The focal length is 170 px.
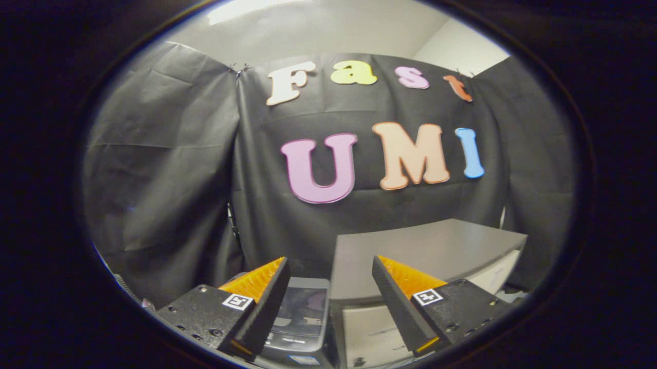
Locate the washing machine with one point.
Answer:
(300, 318)

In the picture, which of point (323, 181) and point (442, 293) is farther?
point (323, 181)

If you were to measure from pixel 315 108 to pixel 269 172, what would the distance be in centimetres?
21.3

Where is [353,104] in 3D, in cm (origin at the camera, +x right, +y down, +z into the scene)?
(5.1, -24.3, 35.7)

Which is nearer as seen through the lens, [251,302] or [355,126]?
[251,302]

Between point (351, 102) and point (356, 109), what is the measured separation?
2.9 cm

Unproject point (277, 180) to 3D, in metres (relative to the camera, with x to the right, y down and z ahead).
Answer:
(-0.132, -0.030, 0.386)

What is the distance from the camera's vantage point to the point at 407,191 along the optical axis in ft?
1.185

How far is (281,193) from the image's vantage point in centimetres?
38.5

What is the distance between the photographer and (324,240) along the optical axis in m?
0.373

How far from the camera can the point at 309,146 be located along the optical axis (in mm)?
367

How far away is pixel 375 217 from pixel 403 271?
10.30 inches

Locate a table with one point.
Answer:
(436, 246)

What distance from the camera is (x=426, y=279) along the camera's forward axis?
8.7cm

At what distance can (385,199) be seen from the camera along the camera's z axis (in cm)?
36.5

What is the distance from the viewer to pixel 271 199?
1.273 ft

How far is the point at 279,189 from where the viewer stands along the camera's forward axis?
385 millimetres

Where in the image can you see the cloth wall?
(169, 169)

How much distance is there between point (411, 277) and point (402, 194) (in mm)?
292
